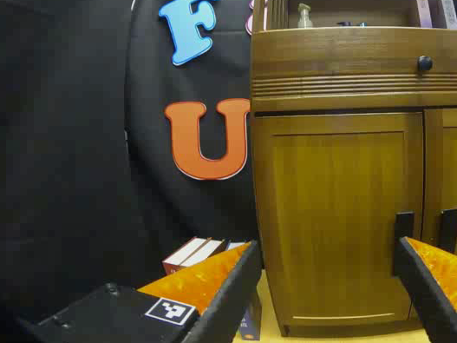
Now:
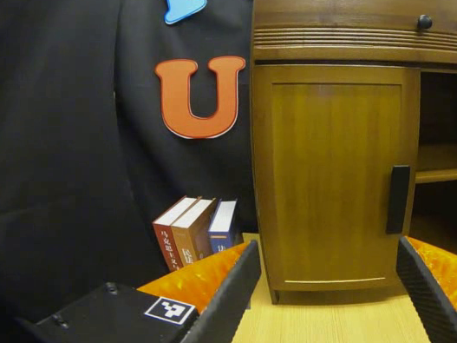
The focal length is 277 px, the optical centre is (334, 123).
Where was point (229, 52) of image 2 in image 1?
[236, 94]
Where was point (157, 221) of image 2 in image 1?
[167, 261]
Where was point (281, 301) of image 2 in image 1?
[290, 334]
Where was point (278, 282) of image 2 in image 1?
[287, 318]
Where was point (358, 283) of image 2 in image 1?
[368, 321]
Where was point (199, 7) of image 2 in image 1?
[204, 48]
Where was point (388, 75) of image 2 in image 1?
[390, 121]
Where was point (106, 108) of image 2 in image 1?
[117, 147]
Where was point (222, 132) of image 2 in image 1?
[232, 174]
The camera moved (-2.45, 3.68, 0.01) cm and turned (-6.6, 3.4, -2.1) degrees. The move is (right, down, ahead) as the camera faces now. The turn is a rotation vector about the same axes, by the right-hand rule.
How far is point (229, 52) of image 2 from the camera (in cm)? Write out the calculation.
Same point in image 1: (236, 94)
Lens distortion: too large to triangulate
Estimated depth ~ 82.3 cm
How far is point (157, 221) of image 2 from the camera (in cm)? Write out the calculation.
Same point in image 1: (167, 261)
Lens distortion: too large to triangulate
Estimated depth ~ 41.0 cm
